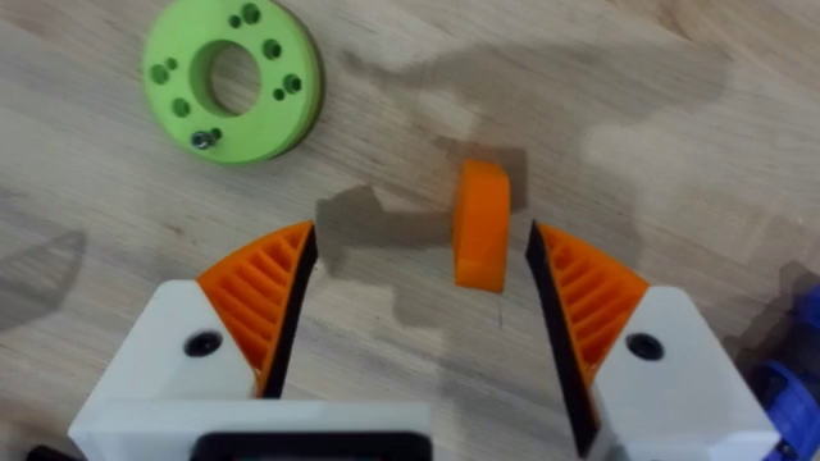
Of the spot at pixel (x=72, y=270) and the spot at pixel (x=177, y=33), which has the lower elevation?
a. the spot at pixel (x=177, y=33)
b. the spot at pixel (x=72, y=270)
b.
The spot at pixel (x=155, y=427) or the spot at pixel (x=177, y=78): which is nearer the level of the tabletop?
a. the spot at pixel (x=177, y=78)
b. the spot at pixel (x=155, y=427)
a.
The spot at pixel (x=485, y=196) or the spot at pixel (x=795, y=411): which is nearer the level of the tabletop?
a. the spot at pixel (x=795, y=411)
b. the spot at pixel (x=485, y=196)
a.
